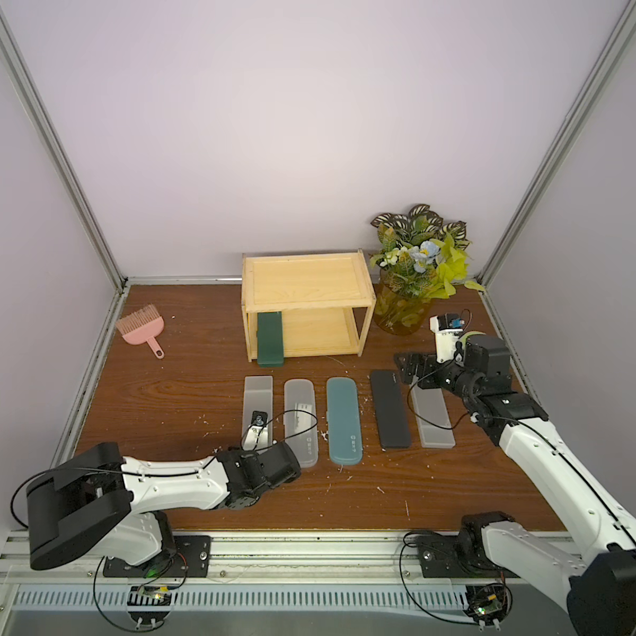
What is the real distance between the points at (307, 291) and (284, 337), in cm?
19.9
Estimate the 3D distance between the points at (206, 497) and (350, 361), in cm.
58.2
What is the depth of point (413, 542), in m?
0.77
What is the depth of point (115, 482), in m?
0.47
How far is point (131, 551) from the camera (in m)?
0.59
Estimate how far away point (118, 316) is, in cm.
118.0
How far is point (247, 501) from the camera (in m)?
0.63
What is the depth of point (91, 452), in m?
0.47
